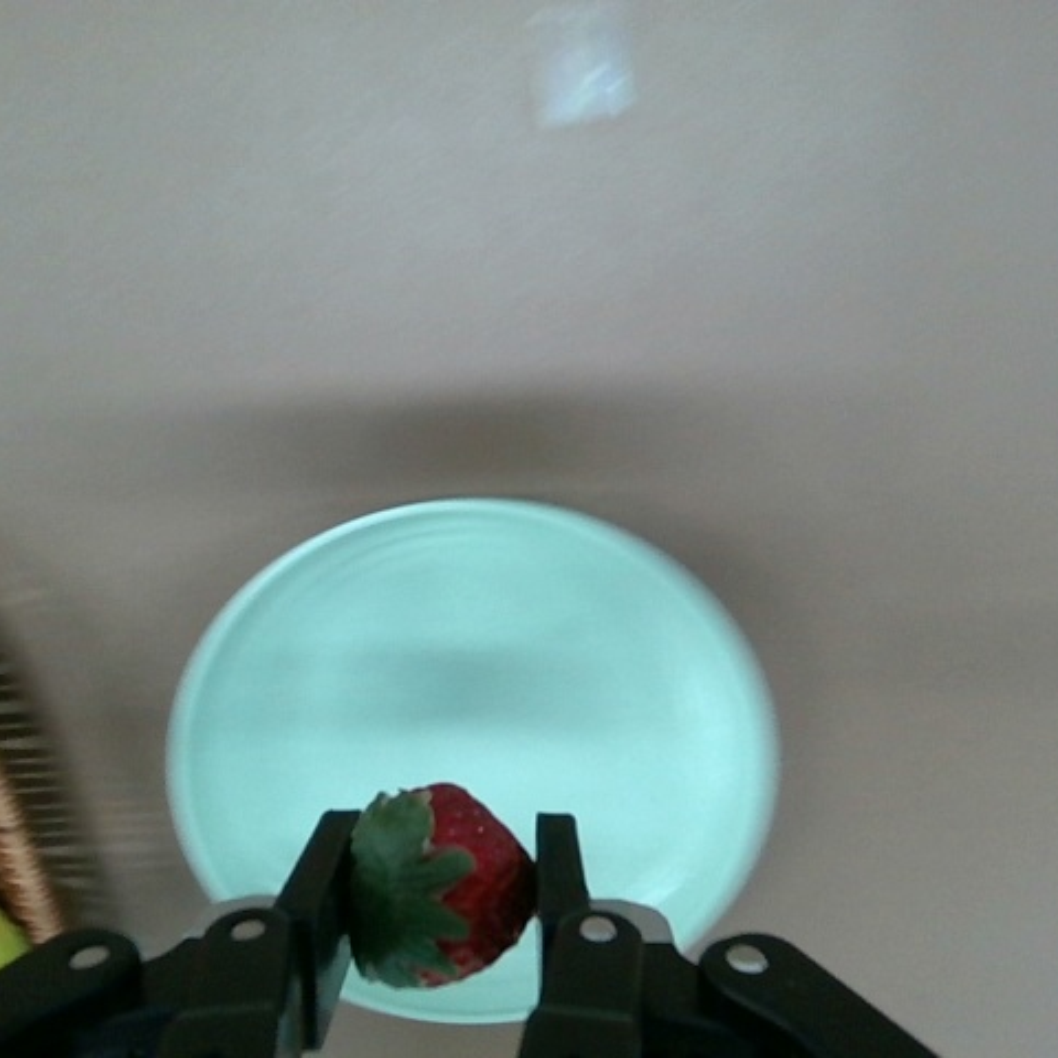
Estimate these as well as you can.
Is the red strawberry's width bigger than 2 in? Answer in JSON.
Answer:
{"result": false}
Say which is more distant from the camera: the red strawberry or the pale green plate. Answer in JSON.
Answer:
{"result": "pale green plate"}
